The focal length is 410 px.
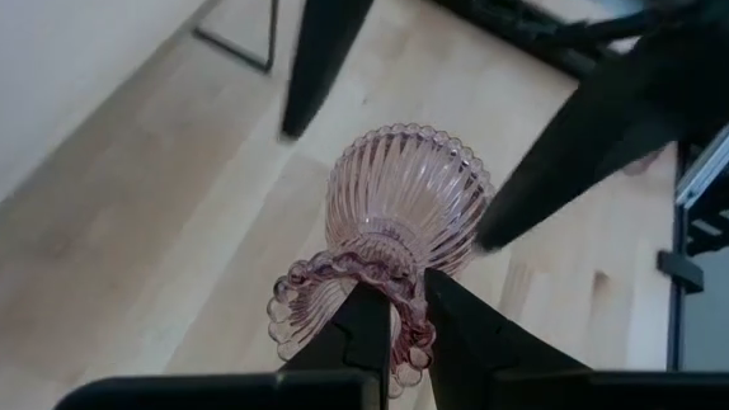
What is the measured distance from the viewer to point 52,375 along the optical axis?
278 millimetres

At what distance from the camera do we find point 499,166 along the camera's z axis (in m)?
0.449

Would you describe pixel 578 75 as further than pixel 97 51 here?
Yes

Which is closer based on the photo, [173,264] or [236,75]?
[173,264]

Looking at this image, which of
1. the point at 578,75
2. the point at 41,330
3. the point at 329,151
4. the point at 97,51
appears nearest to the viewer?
the point at 97,51

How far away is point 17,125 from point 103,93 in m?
0.040

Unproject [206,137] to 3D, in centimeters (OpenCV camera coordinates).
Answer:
(-14.6, -6.2, 37.8)

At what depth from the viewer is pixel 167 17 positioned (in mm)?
240

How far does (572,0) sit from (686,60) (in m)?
0.618

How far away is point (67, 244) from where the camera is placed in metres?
0.313

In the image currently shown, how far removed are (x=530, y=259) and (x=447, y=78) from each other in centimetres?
22.7

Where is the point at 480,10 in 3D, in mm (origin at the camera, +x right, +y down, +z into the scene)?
(147, -245, 521)

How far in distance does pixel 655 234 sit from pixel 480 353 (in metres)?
0.513

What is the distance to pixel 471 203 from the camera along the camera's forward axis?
0.431 feet

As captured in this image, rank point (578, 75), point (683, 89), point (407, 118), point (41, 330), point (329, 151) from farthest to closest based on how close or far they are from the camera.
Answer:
point (578, 75)
point (407, 118)
point (329, 151)
point (41, 330)
point (683, 89)

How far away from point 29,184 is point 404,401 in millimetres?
288

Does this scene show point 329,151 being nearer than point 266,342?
No

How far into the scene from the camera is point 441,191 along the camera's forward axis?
0.422 feet

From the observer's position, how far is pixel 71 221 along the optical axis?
1.052 ft

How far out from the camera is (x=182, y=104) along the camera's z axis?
0.385 metres

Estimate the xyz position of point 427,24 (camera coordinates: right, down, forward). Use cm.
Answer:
(7.8, -22.4, 51.2)

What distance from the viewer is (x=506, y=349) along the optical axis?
6.3cm

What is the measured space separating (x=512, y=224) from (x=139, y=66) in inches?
8.48
